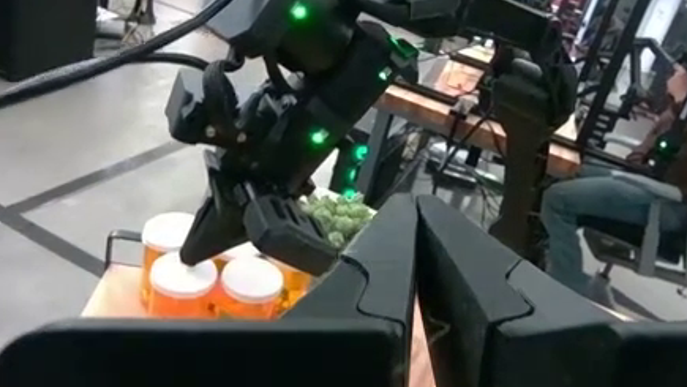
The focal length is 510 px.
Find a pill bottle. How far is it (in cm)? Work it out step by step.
Location: (180, 299)
Edge pixels: (151, 284), (214, 288)
Apparent size = sqrt((214 - 151)^2 + (288 - 284)^2) = 63 px
Real size: about 4.2 cm
Depth = focal length * real size / apparent size = 510 * 4.2 / 63 = 34.0 cm
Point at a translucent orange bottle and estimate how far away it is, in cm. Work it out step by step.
Location: (248, 300)
Edge pixels: (222, 284), (279, 294)
Apparent size = sqrt((279 - 222)^2 + (294 - 284)^2) = 58 px
Real size: about 4.2 cm
Depth = focal length * real size / apparent size = 510 * 4.2 / 58 = 36.9 cm
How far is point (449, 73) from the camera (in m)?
2.144
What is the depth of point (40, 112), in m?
2.743
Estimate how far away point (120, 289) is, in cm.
41.8
